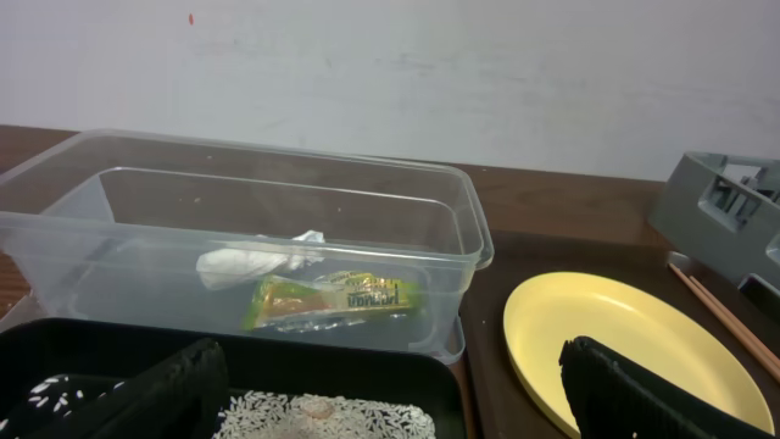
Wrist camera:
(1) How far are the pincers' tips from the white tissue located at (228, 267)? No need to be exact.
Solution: approximately 185 millimeters
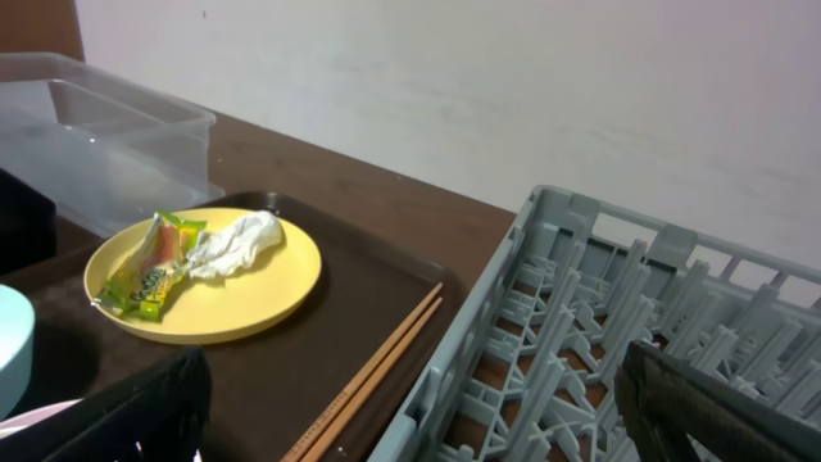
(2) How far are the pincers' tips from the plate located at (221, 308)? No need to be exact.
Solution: approximately 283 millimeters
